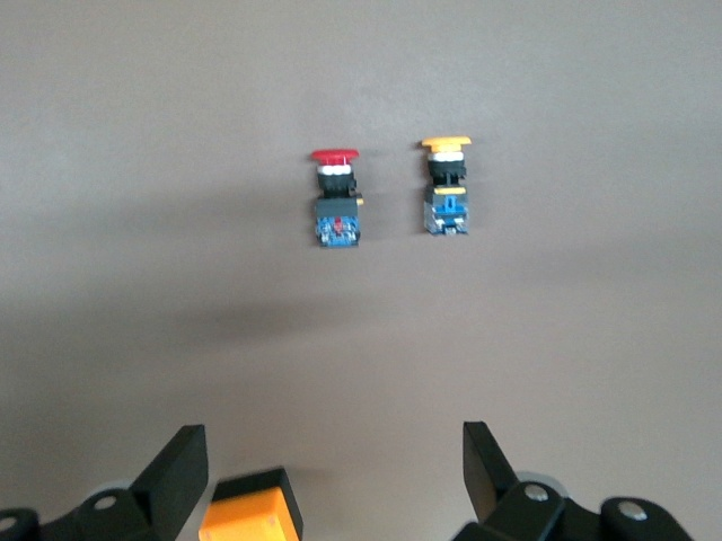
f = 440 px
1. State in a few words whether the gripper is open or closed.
It is open.
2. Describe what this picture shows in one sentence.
Two push-button switches, one with a red top and one with a yellow top, lie on a plain grey surface, with black gripper fingers and part of an orange and black object at the bottom edge.
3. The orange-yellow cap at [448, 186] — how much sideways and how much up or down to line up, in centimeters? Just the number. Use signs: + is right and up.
[+8.0, +10.6]
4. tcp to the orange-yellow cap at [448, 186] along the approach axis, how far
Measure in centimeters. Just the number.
19.5
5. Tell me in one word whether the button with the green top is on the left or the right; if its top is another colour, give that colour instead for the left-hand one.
Red
